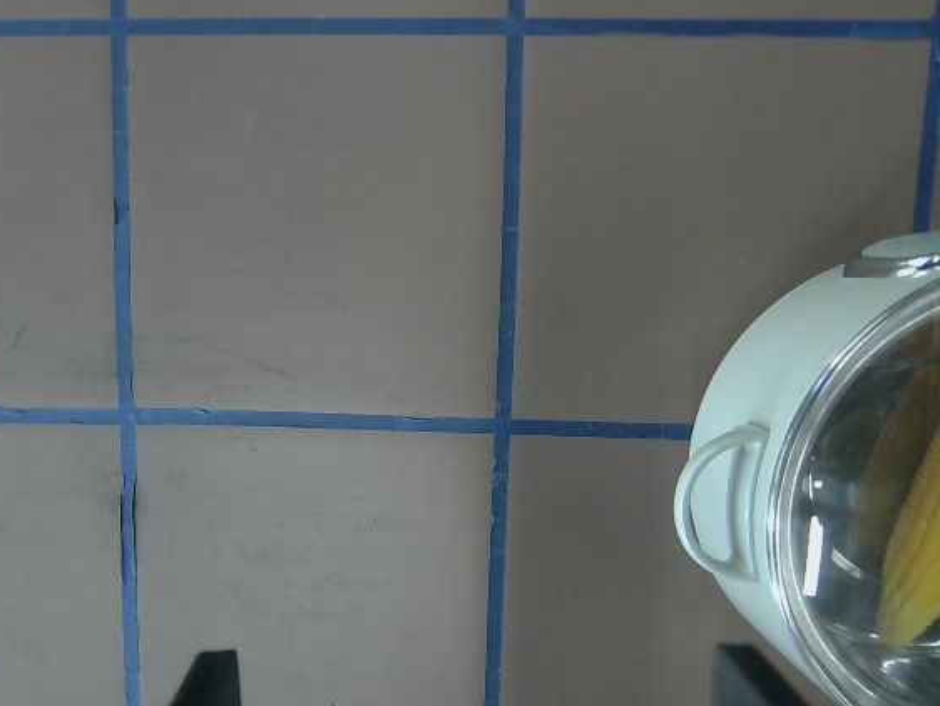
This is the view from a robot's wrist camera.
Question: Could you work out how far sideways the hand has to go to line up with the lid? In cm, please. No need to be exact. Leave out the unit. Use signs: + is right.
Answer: 24

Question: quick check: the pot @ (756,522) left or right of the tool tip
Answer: right

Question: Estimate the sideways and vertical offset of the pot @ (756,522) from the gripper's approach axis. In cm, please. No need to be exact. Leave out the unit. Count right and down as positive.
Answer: [14, 2]

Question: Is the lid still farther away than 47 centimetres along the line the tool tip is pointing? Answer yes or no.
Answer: No.

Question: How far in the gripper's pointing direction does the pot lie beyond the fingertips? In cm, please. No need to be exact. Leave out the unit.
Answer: 18

